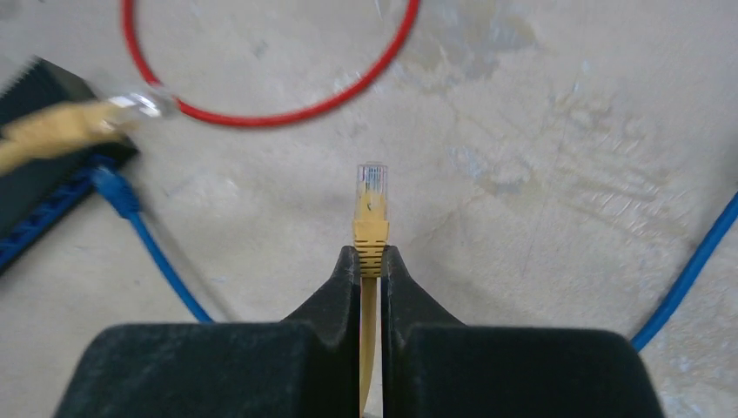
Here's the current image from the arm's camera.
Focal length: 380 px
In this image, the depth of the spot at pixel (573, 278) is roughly 19.4 centimetres.
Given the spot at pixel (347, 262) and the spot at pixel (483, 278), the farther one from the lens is the spot at pixel (483, 278).
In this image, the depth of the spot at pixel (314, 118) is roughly 21.7 centimetres.
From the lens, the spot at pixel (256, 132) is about 22.0 centimetres away.
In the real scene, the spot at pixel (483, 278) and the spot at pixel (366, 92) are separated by 12.1 centimetres, point to point.
